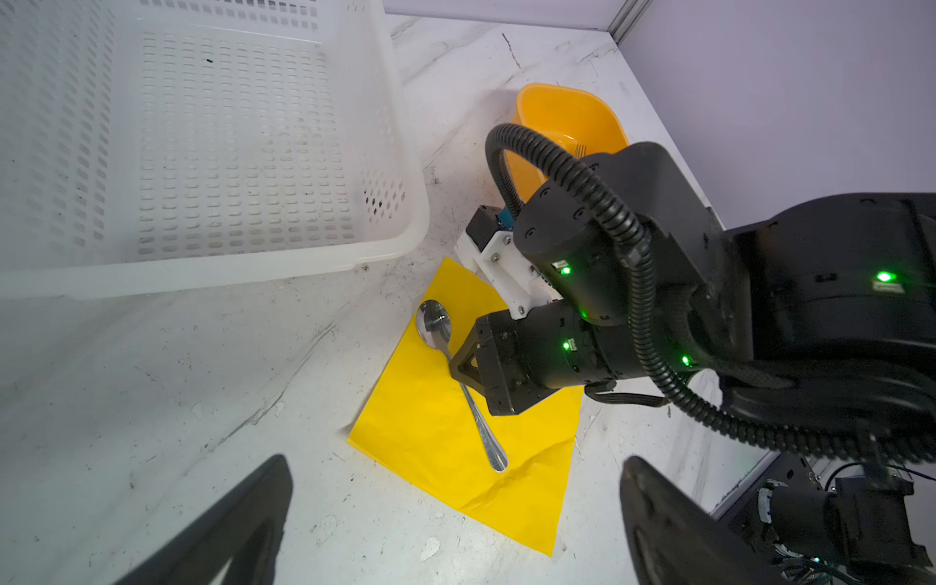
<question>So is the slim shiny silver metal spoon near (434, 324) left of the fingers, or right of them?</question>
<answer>I'd say left.</answer>
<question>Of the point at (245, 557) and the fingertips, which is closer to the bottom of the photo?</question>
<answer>The point at (245, 557) is nearer the bottom of the photo than the fingertips.</answer>
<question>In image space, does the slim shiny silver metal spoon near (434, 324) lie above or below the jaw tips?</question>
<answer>The slim shiny silver metal spoon near (434, 324) appears above the jaw tips in the image.</answer>
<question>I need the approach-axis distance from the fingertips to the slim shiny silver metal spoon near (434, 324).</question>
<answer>That'd be 21.0 cm.</answer>
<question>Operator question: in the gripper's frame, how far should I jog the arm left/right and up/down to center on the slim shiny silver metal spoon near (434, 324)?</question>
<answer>Go 2.1 cm to the left and 8.5 cm down.</answer>
